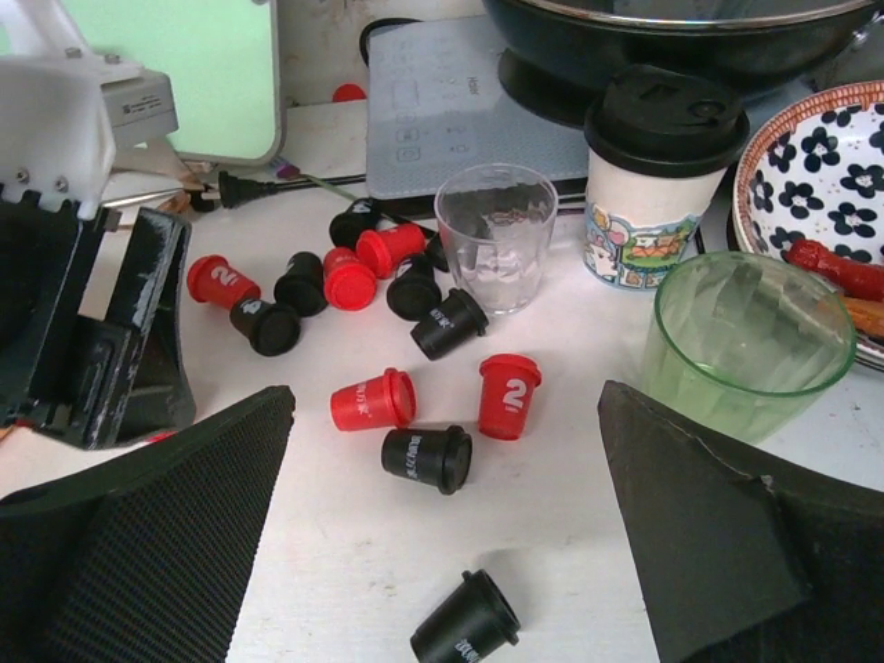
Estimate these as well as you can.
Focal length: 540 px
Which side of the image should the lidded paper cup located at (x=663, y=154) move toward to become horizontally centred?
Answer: left
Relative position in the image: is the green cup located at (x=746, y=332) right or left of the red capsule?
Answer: right
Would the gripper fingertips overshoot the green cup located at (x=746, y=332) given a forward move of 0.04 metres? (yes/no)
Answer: no
